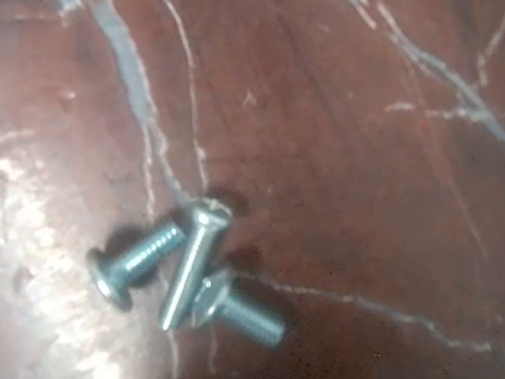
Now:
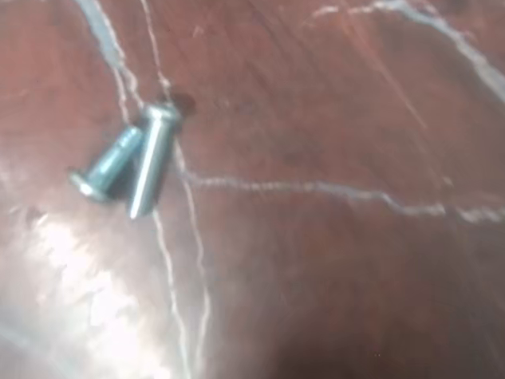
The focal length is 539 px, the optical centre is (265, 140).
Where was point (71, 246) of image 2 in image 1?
[64, 318]
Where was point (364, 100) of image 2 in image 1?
[425, 216]
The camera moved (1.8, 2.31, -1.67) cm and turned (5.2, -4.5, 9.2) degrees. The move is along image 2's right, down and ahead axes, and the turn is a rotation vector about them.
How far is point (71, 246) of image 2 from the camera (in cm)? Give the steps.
Match in image 1: (64, 318)
Lens distortion: small, but non-square pixels can throw off triangulation
Estimated depth ≈ 11.4 cm
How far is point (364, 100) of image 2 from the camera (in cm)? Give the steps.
Match in image 1: (425, 216)
Lens distortion: small
With the camera's turn undone = (425, 216) rotated by (-5.2, 4.5, -9.2) degrees = (490, 238)
Shift in y = 238 − 100 = 138 px
Pixels from centre = 238 − 140 = 98 px
Depth = (focal length × move down − pixels from centre × move ahead) / shift = (539 × 2.31 − 98 × (-1.67)) / 138 = (1245.09 − (-163.66)) / 138 = 1408.75 / 138 = 10.2 cm
